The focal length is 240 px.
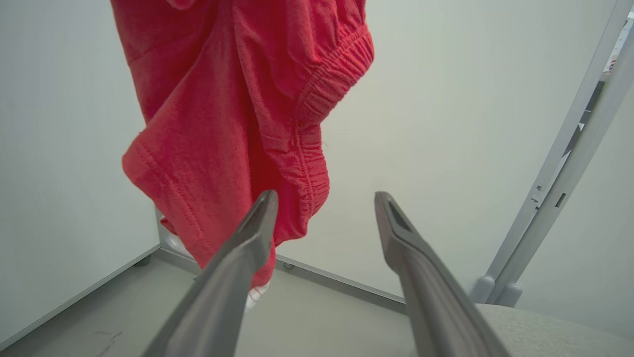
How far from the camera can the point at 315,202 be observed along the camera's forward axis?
166mm

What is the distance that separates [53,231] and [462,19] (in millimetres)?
919

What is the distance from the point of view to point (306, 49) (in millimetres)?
106

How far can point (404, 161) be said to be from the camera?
595 mm

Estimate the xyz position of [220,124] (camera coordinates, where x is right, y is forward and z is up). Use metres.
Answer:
(-0.051, 0.129, 0.028)

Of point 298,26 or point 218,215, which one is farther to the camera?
point 218,215

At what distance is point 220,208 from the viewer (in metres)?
0.14

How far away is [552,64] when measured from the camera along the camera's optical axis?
45.6 centimetres

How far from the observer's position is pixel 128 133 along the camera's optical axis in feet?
1.83

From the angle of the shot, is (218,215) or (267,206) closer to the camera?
(267,206)

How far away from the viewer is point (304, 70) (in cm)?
11.2

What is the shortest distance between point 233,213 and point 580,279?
828 mm

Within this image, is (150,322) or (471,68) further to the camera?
(150,322)

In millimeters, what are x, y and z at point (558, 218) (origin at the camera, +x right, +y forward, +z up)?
(554, 532, -93)

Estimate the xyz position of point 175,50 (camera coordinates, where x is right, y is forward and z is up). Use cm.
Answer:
(-7.1, 11.9, 6.4)

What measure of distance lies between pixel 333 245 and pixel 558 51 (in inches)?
26.59

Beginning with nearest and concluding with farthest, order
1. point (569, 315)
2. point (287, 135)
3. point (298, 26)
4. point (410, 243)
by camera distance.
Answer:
point (410, 243), point (298, 26), point (287, 135), point (569, 315)

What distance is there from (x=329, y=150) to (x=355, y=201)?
156 millimetres

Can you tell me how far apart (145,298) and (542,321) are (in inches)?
34.58

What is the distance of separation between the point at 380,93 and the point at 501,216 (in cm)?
41.0

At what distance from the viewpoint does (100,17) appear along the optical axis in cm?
43.5

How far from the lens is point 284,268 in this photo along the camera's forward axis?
2.782 feet

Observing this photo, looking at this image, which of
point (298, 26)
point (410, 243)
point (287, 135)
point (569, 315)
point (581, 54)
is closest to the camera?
point (410, 243)
